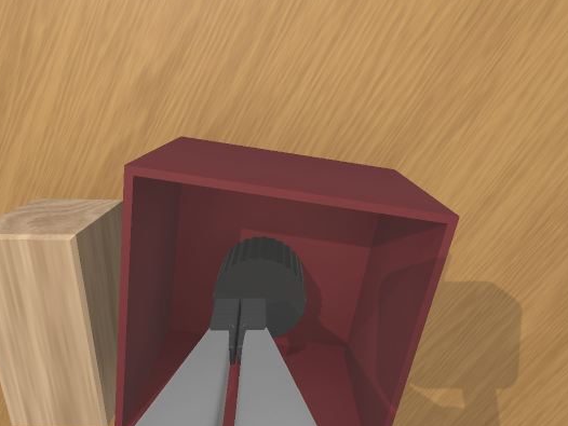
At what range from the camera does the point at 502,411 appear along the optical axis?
22.2 centimetres

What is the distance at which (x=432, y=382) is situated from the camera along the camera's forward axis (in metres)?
0.215

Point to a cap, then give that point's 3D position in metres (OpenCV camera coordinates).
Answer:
[265,278], at (-0.009, 0.029, 0.162)

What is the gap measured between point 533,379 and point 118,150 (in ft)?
0.833

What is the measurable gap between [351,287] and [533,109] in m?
0.117

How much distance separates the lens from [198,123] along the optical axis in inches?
6.50

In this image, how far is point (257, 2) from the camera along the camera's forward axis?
0.149 m

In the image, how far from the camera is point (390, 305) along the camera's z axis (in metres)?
0.149

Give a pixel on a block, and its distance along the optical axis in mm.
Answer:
(52, 307), 142 mm

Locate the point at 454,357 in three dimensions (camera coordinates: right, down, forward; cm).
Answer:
(9.3, 7.9, 21.0)

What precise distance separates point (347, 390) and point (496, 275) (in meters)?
0.095

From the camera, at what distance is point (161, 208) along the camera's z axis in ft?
0.470

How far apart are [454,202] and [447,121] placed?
0.039m

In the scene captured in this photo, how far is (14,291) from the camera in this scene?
0.457 ft

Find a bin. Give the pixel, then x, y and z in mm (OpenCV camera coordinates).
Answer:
(335, 249), at (25, 18, 184)

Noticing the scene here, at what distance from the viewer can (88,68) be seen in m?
0.156

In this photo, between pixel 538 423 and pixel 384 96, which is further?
pixel 538 423

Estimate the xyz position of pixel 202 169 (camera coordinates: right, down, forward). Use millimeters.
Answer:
(-26, -14, 115)
